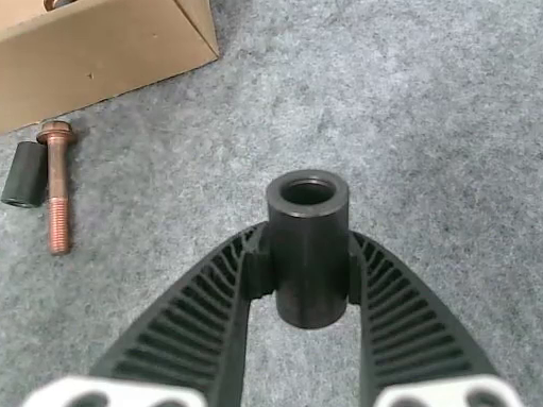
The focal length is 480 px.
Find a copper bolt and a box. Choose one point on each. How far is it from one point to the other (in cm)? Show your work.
Copper bolt: pixel (56, 134), depth ≈ 26.7 cm
Box: pixel (130, 36), depth ≈ 24.5 cm
Gap across the image ≈ 7.0 cm
Depth gap = 26.7 − 24.5 = 2.2 cm
Distance = √(gap across the image² + depth gap²) = √(7.0² + 2.2²) = 7.3 cm
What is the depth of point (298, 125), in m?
0.257
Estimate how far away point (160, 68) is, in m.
0.272
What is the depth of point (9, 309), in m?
0.248
